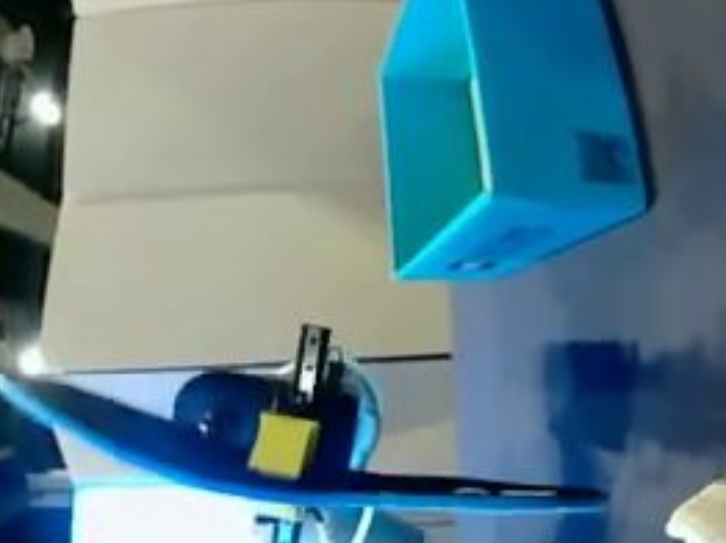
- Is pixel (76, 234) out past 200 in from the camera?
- no
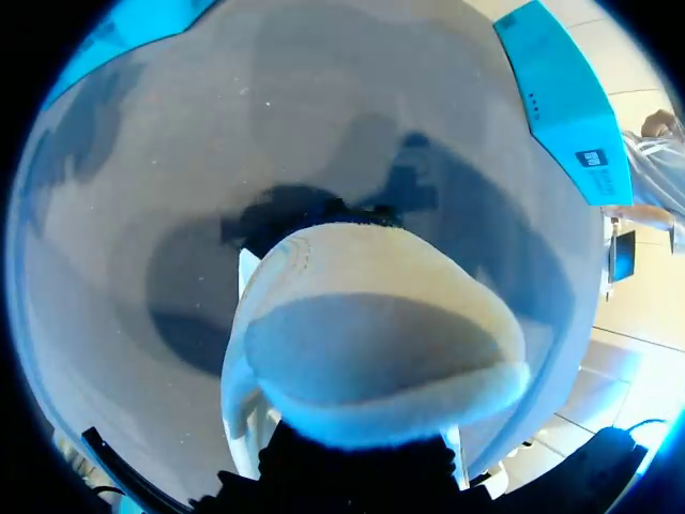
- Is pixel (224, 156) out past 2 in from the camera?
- yes
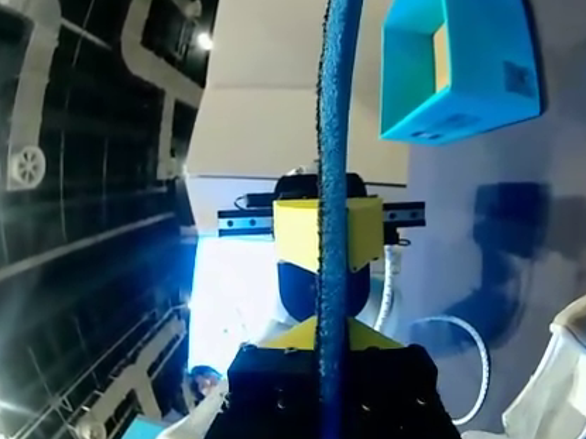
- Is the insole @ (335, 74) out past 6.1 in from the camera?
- no
